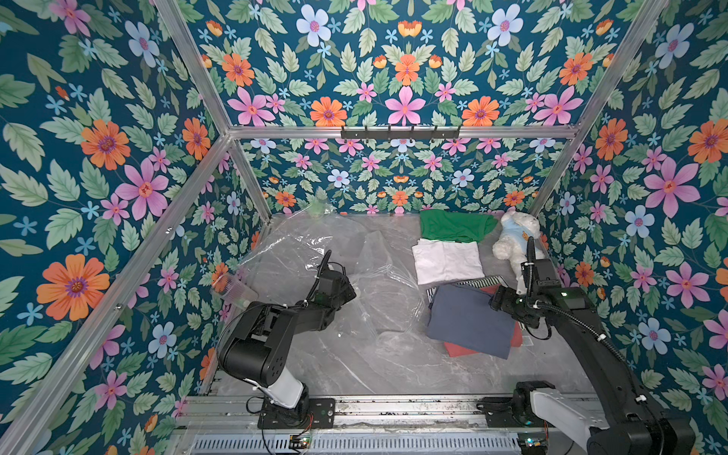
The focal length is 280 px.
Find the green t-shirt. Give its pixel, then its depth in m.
(441, 225), 1.176 m
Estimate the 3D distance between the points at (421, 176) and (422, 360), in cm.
67.6
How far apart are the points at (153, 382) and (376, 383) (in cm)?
56.1
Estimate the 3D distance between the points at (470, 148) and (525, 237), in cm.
38.9
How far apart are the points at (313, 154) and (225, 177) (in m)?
0.316
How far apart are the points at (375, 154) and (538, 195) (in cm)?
70.7
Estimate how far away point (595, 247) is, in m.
0.911
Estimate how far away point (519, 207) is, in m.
1.242
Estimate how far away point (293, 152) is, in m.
1.024
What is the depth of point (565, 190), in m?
1.051
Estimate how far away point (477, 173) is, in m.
1.103
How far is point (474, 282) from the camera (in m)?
0.950
